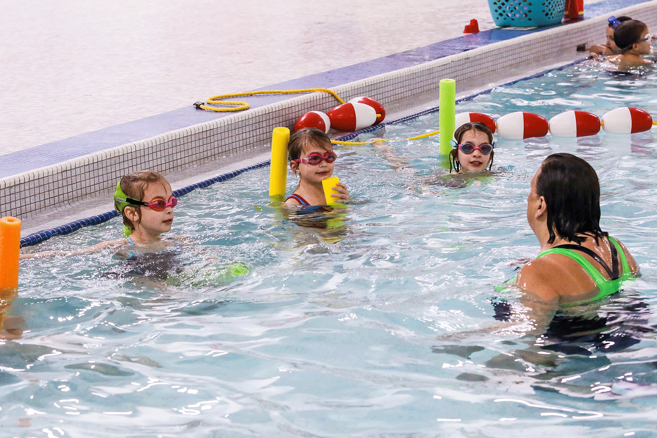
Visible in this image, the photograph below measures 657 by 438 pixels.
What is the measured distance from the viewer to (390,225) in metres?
4.48

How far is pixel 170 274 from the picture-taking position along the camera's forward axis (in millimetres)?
3861

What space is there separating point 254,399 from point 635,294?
1.41 meters

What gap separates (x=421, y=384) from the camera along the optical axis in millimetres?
2970

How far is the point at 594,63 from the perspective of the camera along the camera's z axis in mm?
8251

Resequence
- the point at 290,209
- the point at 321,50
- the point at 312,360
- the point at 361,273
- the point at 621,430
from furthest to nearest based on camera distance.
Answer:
the point at 321,50 > the point at 290,209 > the point at 361,273 > the point at 312,360 > the point at 621,430

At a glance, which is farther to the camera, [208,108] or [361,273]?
[208,108]

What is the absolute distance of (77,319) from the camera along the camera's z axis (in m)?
3.52

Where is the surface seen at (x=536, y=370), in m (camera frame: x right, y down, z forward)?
(0.64, 0.47, 2.96)

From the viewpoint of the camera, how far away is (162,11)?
10.1 meters

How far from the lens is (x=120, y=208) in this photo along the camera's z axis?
3994mm

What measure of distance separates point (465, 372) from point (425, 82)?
14.5 ft

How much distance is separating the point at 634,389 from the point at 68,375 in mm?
1762

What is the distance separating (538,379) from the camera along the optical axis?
2.91m

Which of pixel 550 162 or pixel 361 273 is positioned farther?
pixel 361 273

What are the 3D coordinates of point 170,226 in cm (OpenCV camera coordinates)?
(-66, 3, 398)

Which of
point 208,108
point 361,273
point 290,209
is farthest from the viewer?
point 208,108

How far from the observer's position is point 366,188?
504 centimetres

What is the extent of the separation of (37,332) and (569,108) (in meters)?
4.54

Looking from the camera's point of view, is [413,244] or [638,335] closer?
[638,335]

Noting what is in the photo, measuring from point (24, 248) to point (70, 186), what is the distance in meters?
0.62

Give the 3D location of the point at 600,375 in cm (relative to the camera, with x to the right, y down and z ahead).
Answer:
(82, 47, 290)

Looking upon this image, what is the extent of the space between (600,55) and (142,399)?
6.55 m
